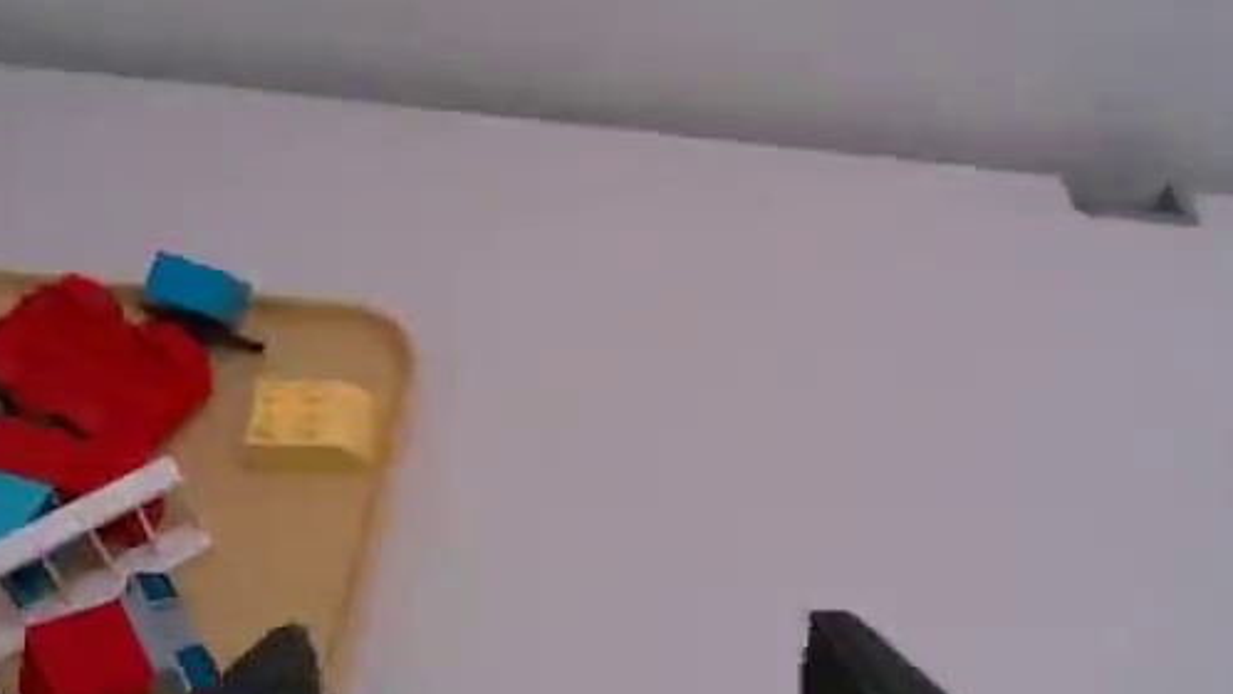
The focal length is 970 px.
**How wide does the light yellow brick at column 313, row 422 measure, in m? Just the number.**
0.034

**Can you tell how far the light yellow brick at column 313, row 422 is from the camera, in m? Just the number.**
0.376

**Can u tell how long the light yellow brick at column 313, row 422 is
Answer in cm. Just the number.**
4.9

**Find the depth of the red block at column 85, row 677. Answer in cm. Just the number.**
29.8

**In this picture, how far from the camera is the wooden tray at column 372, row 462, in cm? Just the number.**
38.5

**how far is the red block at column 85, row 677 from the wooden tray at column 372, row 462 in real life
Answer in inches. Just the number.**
5.0

